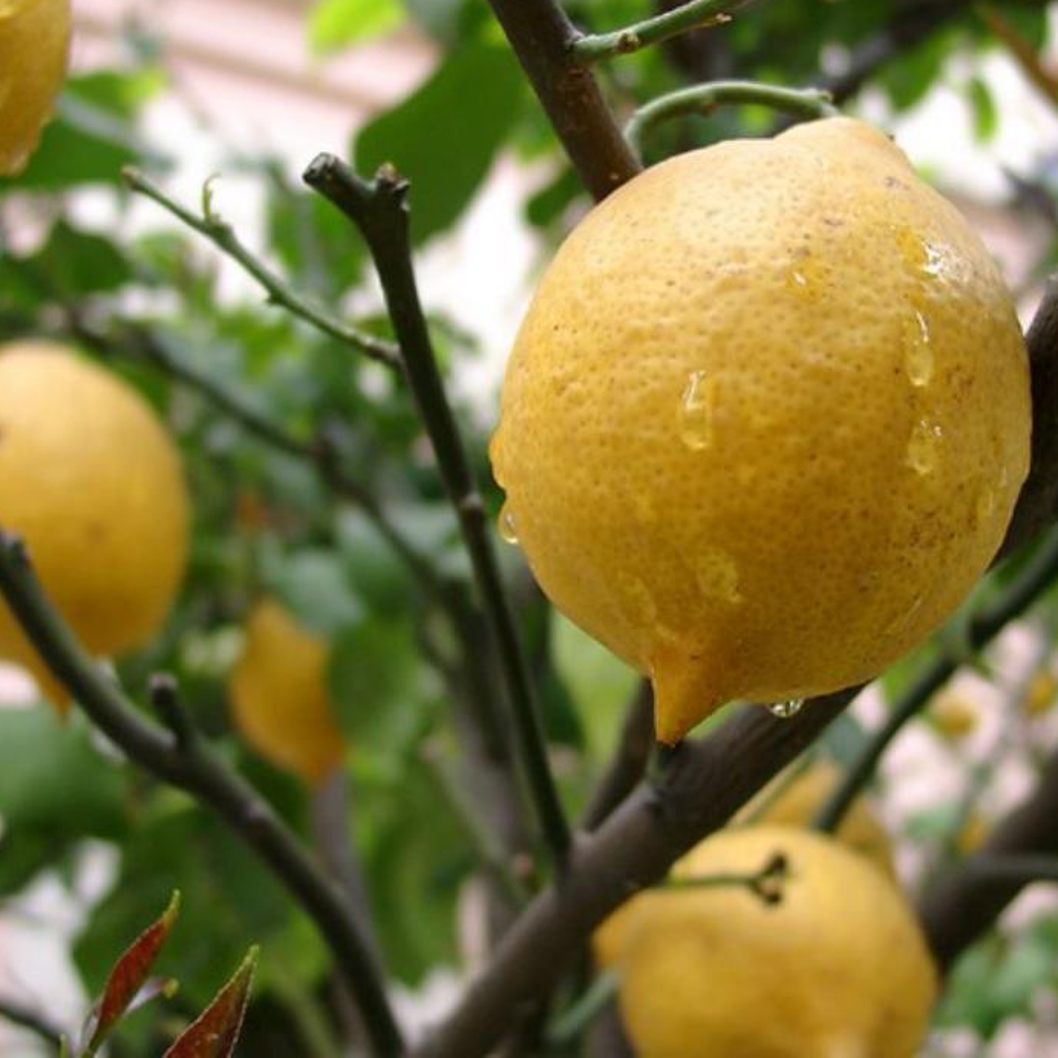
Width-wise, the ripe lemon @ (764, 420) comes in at 6.7 cm.
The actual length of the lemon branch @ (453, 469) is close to 11.5 cm.
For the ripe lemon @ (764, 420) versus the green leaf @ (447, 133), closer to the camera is the ripe lemon.
